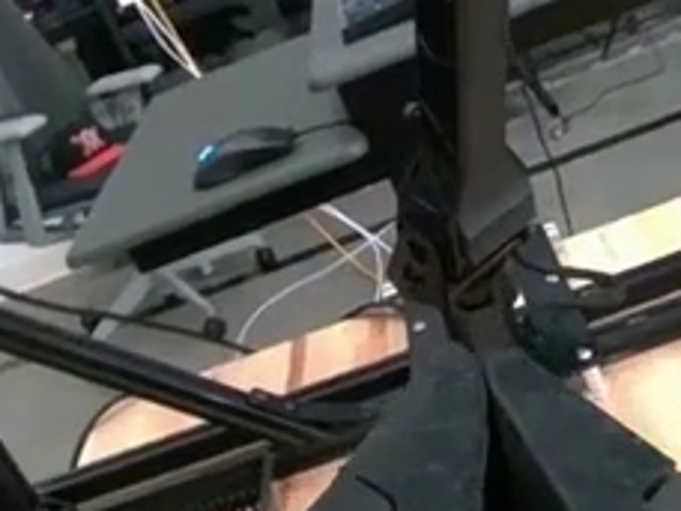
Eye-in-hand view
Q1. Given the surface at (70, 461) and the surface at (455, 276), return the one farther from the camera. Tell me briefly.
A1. It's the surface at (70, 461).

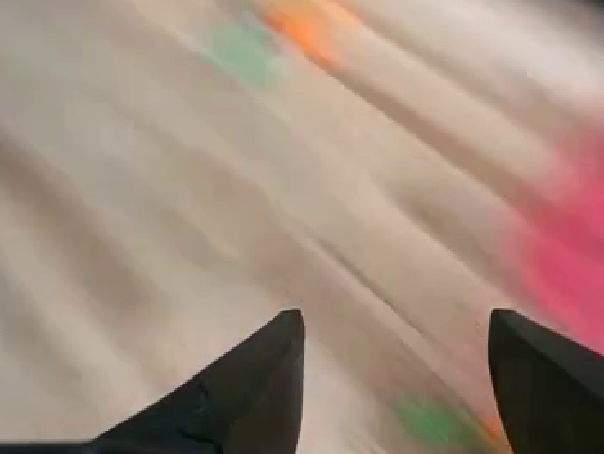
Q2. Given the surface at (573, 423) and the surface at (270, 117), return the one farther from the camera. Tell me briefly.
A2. It's the surface at (270, 117).

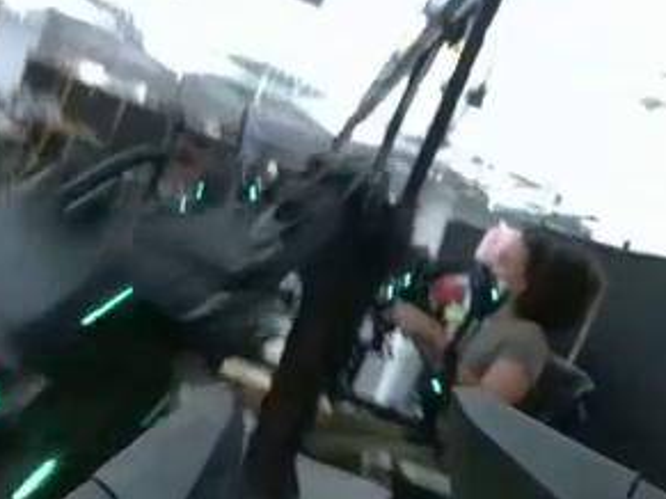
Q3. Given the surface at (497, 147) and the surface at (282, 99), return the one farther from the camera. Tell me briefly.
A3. It's the surface at (282, 99).

